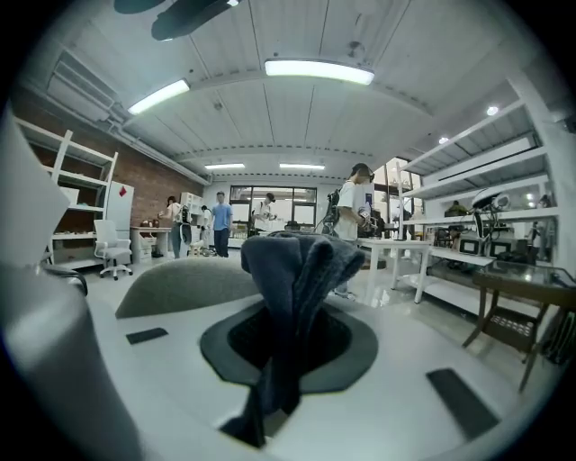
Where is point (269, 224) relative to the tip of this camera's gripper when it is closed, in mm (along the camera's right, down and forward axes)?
(-483, -87, 2815)

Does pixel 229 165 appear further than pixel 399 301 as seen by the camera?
Yes

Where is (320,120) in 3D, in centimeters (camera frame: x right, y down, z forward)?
(54.8, -201.2, 214.8)

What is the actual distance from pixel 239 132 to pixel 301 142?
144.0 centimetres

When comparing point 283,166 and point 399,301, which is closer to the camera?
point 399,301

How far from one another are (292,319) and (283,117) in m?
2.95

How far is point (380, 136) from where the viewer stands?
2293mm

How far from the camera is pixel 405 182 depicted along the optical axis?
5.12 meters

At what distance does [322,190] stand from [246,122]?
3.59 meters

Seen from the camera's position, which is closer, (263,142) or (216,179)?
(263,142)

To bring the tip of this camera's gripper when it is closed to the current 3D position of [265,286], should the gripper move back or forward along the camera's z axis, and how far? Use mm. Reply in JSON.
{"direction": "back", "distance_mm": 25}

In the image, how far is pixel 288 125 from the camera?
236.6 centimetres

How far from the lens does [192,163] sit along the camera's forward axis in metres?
3.62

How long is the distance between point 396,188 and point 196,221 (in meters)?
8.60

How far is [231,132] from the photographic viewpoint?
252.6 centimetres

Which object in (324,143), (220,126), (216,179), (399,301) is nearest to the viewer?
(399,301)

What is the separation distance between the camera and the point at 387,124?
6.236ft

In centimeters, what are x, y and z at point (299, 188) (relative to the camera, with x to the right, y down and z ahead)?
(28.6, -147.1, 516.6)

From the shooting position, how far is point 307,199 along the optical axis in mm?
5226

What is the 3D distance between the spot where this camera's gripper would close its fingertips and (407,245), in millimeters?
1661

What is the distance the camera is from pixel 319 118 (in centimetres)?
211.2

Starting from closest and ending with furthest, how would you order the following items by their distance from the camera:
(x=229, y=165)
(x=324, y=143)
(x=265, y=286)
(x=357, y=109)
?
(x=265, y=286), (x=357, y=109), (x=324, y=143), (x=229, y=165)

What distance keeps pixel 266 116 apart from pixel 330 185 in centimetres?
358.0

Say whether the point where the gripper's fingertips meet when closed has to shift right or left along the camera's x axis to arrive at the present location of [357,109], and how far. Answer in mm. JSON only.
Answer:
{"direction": "right", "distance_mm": 1131}

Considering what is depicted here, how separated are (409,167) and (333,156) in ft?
6.50

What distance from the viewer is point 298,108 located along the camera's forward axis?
189.9cm

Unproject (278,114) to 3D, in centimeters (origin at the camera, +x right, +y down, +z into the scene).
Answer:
(-24.7, -205.3, 206.7)
